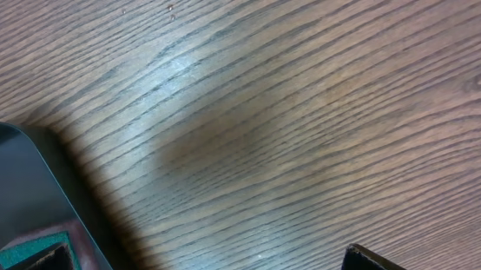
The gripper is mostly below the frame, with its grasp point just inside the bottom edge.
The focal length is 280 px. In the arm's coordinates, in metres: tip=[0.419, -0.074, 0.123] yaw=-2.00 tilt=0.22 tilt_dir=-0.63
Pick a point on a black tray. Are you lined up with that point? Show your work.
Black tray: at (9, 189)
Going straight down, the gripper lands at: (199, 165)
Gap right in the picture ≈ -0.149 m
Gap up in the picture ≈ -0.019 m
Picture right, in the arm's axes = (cos(yaw), sin(yaw)) = (cos(-2.00), sin(-2.00)) = (-0.416, -0.909)
Picture up, in the arm's axes = (-sin(yaw), cos(yaw)) = (0.909, -0.416)
Move = gap right * picture right + gap up * picture up = -0.149 * (-0.416, -0.909) + (-0.019) * (0.909, -0.416) = (0.045, 0.143) m
New position = tip + move = (0.419, -0.074) + (0.045, 0.143) = (0.464, 0.069) m
Length of the move = sqrt(0.045^2 + 0.143^2) = 0.150 m
Lined up (within 0.02 m)? 0.150 >= 0.02, so no
